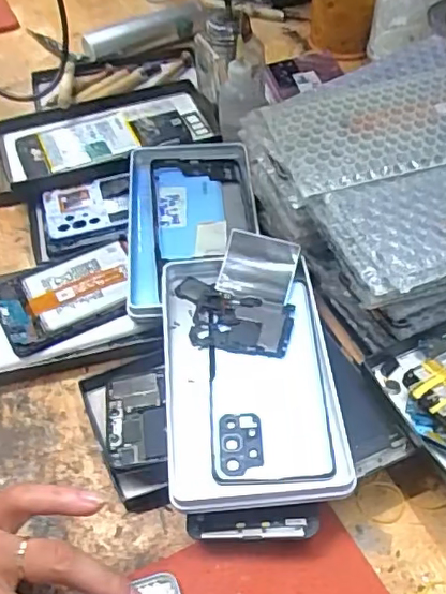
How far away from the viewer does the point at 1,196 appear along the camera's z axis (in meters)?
0.545

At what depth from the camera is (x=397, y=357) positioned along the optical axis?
375 mm

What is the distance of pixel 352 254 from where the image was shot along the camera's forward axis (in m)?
0.359

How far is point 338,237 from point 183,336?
11.6 centimetres

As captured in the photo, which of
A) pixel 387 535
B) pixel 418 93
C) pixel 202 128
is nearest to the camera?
pixel 387 535

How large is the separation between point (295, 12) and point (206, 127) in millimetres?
243

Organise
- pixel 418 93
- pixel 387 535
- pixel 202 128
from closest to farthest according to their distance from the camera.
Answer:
pixel 387 535 → pixel 418 93 → pixel 202 128

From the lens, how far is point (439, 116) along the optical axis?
404mm

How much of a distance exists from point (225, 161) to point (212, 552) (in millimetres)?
330

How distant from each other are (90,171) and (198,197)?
0.345 feet

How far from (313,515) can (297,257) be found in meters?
0.176

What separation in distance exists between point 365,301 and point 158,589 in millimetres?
200

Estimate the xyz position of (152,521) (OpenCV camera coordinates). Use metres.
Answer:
(-0.042, 0.136, 0.355)

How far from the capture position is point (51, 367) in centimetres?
42.7

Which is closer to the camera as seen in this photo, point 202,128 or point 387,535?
point 387,535

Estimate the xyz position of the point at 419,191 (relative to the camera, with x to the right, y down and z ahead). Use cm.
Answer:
(11.6, -6.0, 37.1)

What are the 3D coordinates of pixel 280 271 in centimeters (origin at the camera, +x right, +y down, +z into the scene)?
(4.0, -1.5, 42.5)

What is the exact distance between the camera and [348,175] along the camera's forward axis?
0.379 m

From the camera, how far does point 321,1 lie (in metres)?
0.691

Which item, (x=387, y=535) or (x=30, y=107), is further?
(x=30, y=107)

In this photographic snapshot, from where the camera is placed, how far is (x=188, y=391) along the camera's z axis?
0.379 m

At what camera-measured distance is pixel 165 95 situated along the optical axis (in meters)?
0.616
